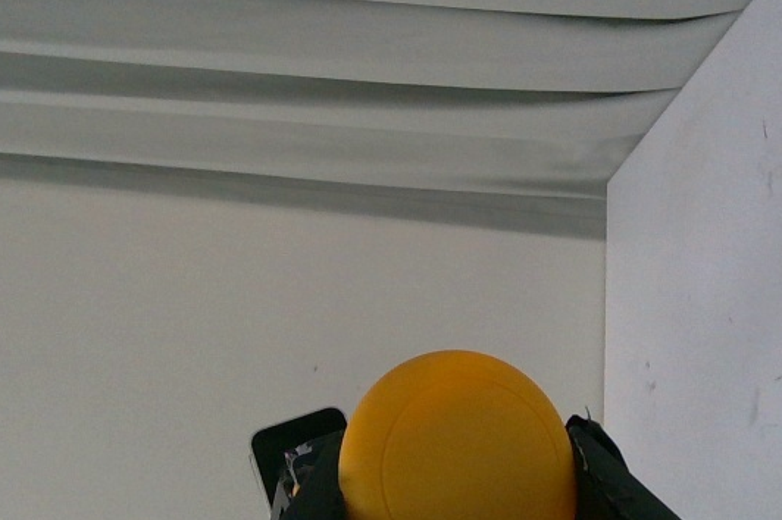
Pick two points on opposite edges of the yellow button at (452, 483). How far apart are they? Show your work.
Physical span ≈ 3.5 cm
Edge pixels: (340, 483), (574, 483)
Span in pixels = 574 - 340 = 234 px
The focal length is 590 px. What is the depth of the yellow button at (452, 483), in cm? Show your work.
Depth = focal length × physical span / span in pixels = 590 × 3.5 / 234 = 8.8 cm
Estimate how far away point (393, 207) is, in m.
0.90
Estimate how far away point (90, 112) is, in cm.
73.9
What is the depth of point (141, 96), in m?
0.70
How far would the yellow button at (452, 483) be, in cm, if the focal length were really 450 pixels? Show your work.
Depth = focal length × physical span / span in pixels = 450 × 3.5 / 234 = 6.7 cm
